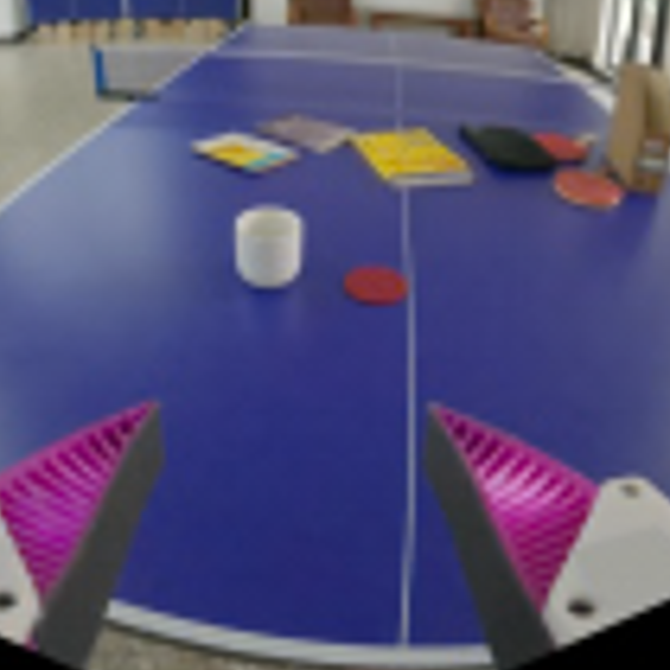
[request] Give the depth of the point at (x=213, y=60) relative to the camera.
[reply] Approximately 191.5 centimeters.
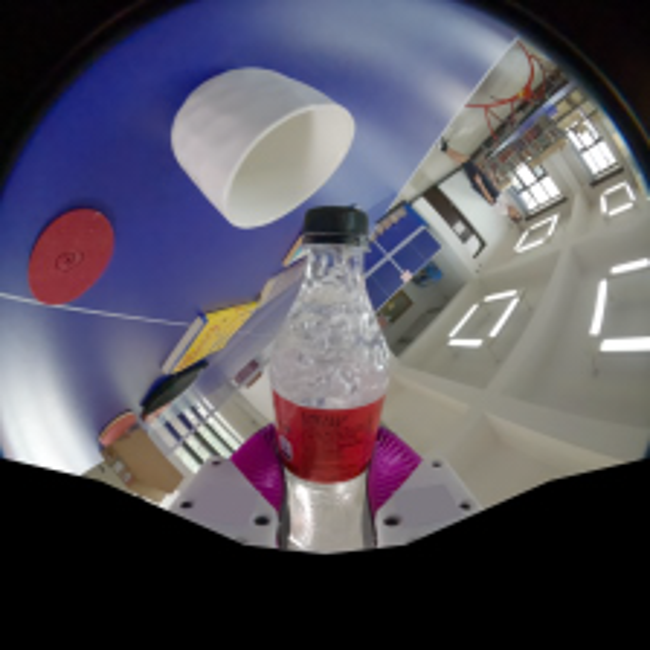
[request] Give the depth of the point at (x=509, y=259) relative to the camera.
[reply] Approximately 656.1 centimeters.
